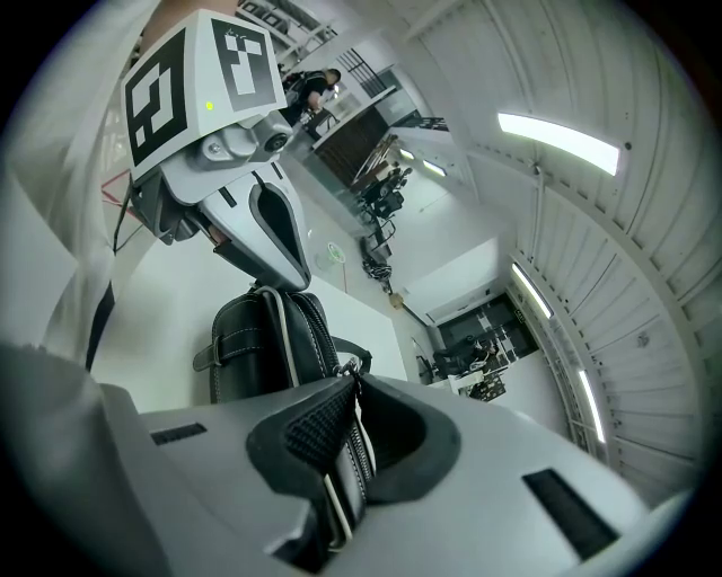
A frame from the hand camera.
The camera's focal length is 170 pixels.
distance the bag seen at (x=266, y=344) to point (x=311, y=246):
2.09 meters
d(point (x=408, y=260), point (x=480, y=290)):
2.05 meters
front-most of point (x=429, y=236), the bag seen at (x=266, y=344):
the bag seen at (x=266, y=344)
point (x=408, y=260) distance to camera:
3.46 meters
